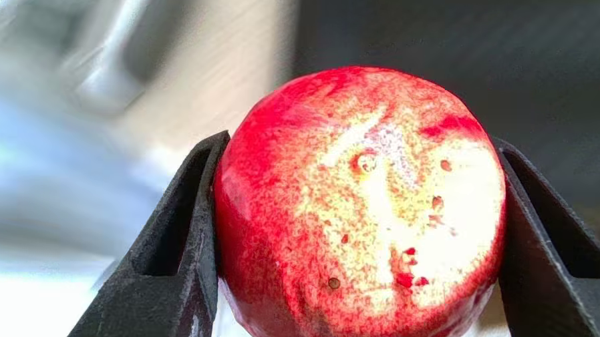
Q: Give me the depth of the spot at pixel (230, 67).
A: 34.8 cm
Q: Say which is more distant from the camera: the spot at pixel (297, 58) or the spot at pixel (156, 79).
A: The spot at pixel (156, 79)
Q: please estimate depth for the spot at pixel (184, 90)
A: 35.9 cm
Q: i need the depth for the spot at pixel (258, 59)
A: 34.1 cm
Q: Depth to the spot at pixel (193, 115), please.
A: 34.6 cm
